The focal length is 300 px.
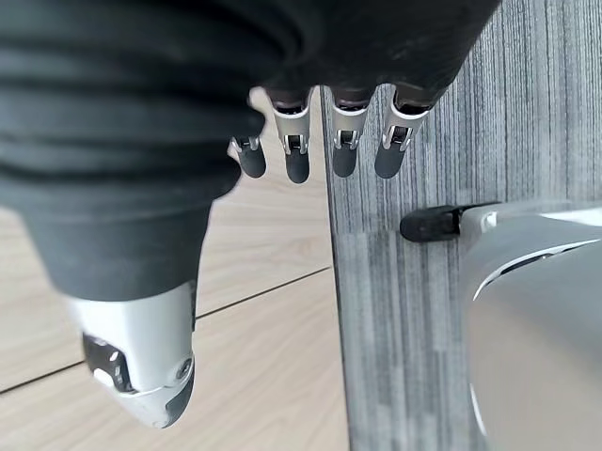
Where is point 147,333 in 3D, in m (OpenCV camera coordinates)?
(-0.029, 0.019, 0.061)

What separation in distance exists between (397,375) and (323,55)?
715 millimetres

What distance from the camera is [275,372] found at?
1.416ft

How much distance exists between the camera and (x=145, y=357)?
6.3 centimetres

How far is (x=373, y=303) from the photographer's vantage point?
0.661 metres

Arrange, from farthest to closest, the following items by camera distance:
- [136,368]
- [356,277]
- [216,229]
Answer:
[356,277] → [216,229] → [136,368]

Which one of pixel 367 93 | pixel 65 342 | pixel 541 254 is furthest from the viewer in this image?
pixel 65 342

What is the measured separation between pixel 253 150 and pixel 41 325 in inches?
7.77

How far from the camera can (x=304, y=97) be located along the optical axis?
4.88 inches

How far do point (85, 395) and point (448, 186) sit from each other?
61.4cm

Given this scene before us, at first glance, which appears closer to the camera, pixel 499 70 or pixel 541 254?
pixel 541 254

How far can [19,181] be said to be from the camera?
0.042 metres

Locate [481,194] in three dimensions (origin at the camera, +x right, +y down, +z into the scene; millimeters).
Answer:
(355, -85, 537)

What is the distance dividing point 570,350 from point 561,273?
5.0 centimetres

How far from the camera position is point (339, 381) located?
64.4 cm

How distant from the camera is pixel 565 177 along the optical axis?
0.474m

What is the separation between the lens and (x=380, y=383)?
67.1 centimetres

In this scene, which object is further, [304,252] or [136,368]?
[304,252]

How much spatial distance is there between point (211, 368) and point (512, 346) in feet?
0.926

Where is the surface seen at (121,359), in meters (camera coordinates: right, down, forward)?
(-0.033, 0.024, 0.060)

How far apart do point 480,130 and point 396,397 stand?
0.574m

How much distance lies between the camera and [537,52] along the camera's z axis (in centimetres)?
47.4

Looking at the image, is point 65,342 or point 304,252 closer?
point 65,342
